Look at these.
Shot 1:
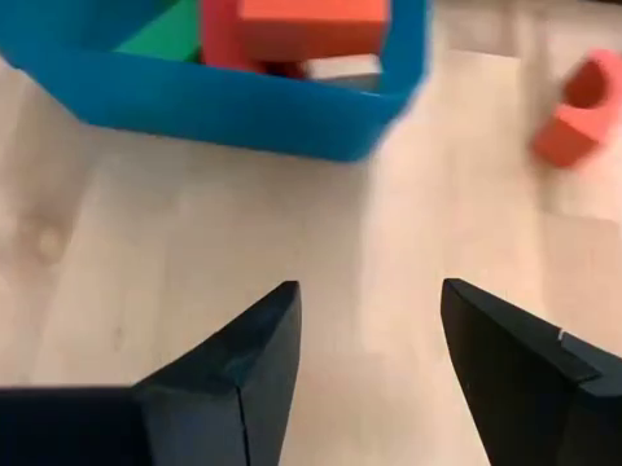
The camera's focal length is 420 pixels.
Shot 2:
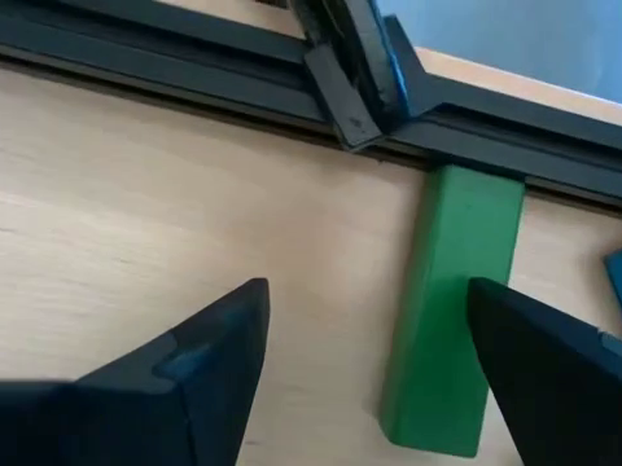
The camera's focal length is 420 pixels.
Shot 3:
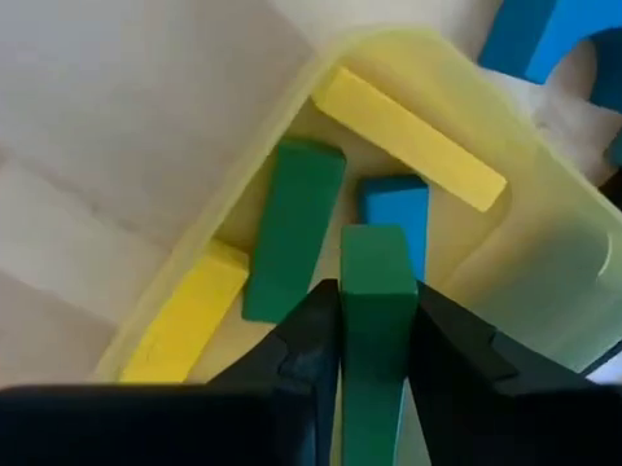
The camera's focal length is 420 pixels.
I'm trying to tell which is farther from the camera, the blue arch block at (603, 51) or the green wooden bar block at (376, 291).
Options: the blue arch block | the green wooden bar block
the blue arch block
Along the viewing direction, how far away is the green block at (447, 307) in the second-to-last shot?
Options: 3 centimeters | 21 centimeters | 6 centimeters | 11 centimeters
11 centimeters
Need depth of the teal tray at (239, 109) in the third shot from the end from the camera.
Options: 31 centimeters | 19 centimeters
19 centimeters
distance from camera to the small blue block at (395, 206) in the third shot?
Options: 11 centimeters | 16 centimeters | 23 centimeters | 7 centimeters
16 centimeters
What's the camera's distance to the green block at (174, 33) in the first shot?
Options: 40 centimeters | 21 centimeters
21 centimeters
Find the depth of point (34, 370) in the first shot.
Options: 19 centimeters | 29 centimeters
19 centimeters
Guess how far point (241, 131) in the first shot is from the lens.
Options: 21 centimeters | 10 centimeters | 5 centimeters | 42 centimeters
21 centimeters
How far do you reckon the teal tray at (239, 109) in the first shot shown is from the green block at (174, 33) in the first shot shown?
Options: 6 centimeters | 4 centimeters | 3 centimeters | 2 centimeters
6 centimeters
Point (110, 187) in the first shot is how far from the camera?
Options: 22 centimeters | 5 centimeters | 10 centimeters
22 centimeters
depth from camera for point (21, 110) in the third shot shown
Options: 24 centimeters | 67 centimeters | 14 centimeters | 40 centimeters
14 centimeters
